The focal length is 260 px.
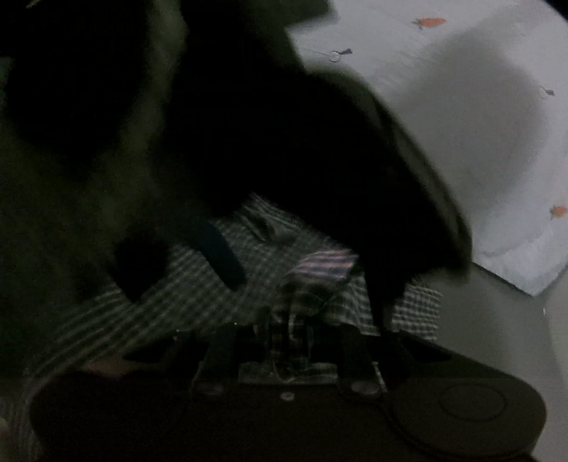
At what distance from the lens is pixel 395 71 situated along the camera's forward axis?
1.373ft

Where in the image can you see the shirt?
(177, 283)

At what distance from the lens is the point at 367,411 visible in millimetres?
47

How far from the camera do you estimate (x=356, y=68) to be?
454 mm

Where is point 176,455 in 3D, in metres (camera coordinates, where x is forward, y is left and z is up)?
(0.032, 0.020, -0.037)

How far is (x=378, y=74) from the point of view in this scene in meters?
0.439

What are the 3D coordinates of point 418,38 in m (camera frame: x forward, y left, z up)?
(0.362, -0.259, 0.417)

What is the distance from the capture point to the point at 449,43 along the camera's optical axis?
0.333m

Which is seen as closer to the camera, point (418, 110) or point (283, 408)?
point (283, 408)

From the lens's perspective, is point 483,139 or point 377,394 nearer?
point 377,394

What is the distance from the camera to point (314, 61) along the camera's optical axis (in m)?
0.484

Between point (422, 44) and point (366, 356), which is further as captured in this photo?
point (422, 44)

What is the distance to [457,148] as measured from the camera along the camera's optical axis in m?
0.405

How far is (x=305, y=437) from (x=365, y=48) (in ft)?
2.002

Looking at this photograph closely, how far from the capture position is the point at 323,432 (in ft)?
0.135

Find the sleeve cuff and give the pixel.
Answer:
(323, 265)

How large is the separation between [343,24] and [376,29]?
7.6 cm

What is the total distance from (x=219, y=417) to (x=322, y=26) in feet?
2.180
